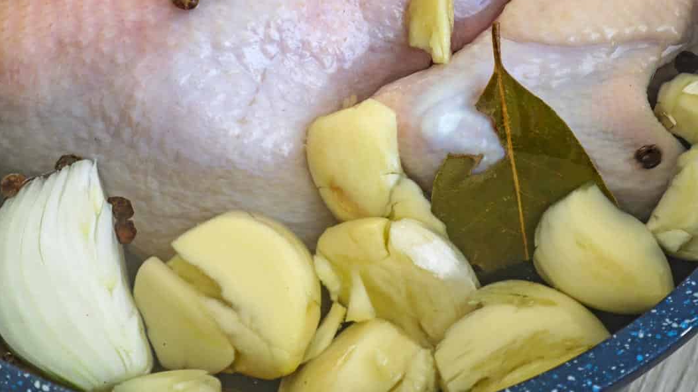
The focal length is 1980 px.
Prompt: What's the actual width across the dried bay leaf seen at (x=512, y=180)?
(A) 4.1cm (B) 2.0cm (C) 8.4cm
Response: A

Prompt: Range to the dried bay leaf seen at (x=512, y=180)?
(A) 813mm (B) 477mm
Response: B

